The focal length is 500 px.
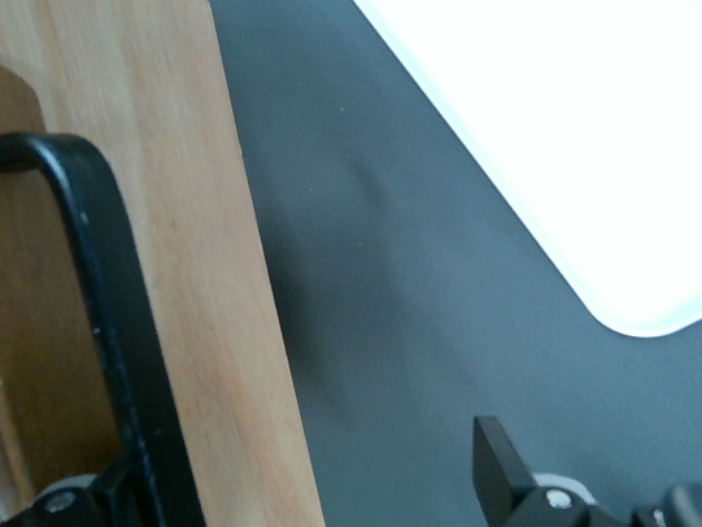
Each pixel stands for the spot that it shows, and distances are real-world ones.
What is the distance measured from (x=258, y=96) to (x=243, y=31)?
0.052m

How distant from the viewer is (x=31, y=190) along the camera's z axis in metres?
0.130

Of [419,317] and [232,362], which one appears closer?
[232,362]

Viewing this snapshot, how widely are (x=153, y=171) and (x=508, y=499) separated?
0.471 feet

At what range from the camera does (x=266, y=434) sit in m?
0.199

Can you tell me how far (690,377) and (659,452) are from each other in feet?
0.185

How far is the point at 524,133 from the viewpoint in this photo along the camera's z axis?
1.047 ft

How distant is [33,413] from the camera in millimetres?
123

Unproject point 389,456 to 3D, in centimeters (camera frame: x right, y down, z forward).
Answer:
(3.2, 16.0, 41.6)

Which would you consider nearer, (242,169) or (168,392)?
(168,392)

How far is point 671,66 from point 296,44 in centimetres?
24.8

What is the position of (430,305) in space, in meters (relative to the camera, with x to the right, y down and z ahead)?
(0.059, 0.031, 0.373)

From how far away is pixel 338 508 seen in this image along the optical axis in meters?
0.448

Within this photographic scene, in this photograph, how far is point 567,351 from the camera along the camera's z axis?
33.8 centimetres

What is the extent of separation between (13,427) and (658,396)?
0.347 m

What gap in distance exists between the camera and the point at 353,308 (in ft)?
1.320

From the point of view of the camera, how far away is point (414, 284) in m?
0.375

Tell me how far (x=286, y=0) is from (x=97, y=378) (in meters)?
0.324

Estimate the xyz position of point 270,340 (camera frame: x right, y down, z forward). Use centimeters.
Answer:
(-3.4, 3.3, 21.4)

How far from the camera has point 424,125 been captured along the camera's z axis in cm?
34.7

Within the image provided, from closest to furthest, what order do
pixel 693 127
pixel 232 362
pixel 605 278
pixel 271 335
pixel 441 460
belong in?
pixel 232 362 < pixel 271 335 < pixel 693 127 < pixel 605 278 < pixel 441 460

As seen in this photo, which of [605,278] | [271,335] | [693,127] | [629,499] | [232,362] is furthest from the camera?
[629,499]
